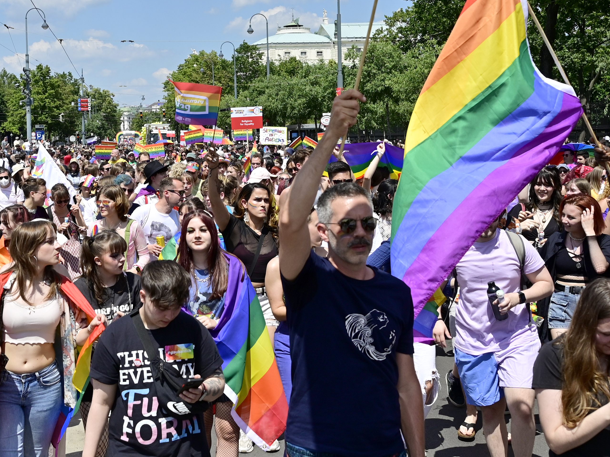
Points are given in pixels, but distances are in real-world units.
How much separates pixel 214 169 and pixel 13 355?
2338 millimetres

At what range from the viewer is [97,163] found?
18.4 metres

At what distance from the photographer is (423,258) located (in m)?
4.28

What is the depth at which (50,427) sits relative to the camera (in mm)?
4254

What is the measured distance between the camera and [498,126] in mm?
4756

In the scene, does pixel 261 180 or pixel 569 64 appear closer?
pixel 261 180

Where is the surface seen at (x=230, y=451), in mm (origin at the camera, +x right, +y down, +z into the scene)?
(-457, 1366, 4695)

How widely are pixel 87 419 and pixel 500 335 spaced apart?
2.66 meters

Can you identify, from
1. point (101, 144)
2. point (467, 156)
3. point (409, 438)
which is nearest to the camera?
point (409, 438)

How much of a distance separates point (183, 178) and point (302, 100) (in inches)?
1884

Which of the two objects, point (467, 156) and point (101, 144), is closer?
point (467, 156)

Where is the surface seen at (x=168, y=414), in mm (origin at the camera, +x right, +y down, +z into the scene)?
(-622, 853, 3511)

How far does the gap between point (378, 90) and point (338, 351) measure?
42467 millimetres

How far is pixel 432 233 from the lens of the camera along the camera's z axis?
4334mm

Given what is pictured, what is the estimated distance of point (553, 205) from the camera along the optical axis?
7858mm

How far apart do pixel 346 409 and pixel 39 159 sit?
9893mm

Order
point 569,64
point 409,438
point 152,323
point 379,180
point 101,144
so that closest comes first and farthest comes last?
1. point 409,438
2. point 152,323
3. point 379,180
4. point 101,144
5. point 569,64

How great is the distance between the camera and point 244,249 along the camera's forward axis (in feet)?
19.2

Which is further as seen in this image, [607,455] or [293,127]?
[293,127]

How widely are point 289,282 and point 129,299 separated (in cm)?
227

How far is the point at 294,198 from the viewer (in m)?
2.67

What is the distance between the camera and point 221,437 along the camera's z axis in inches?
187

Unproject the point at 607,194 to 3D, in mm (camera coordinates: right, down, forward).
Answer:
(3176, -353, 8143)
